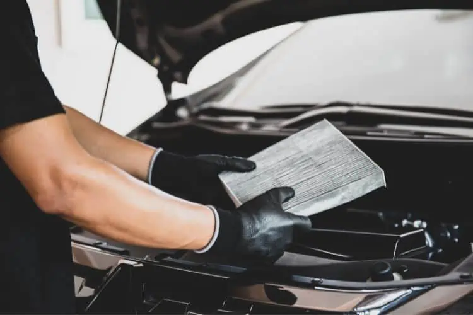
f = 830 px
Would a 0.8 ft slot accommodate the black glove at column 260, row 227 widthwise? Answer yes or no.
yes

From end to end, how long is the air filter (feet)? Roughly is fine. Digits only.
1

